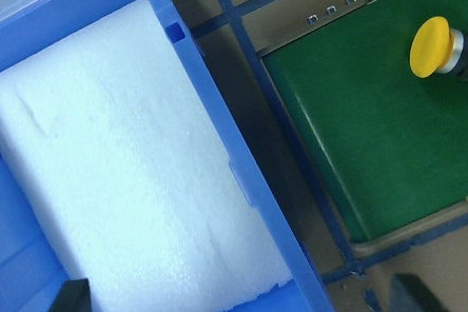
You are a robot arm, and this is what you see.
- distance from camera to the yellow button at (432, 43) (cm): 31
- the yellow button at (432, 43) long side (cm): 4
